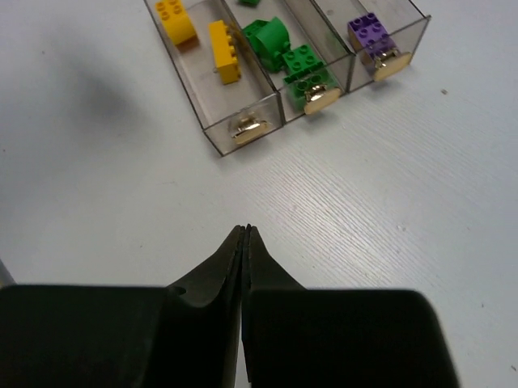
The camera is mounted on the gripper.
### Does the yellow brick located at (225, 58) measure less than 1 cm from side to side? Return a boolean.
False

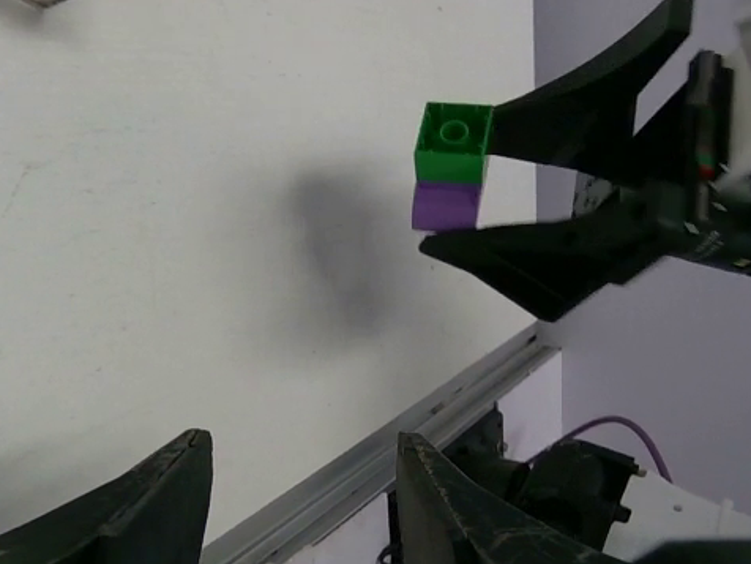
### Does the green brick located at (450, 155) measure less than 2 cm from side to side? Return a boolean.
False

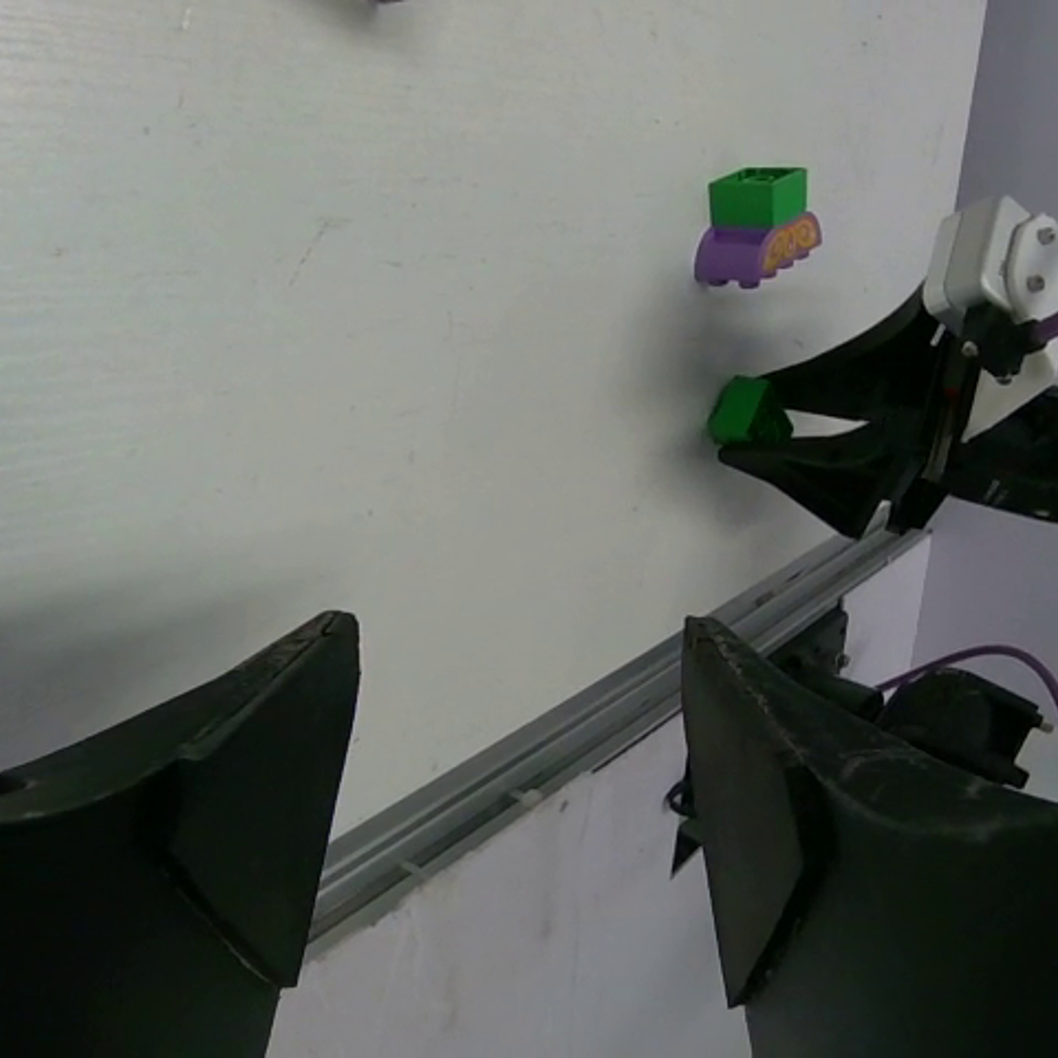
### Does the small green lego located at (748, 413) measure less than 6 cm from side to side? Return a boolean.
True

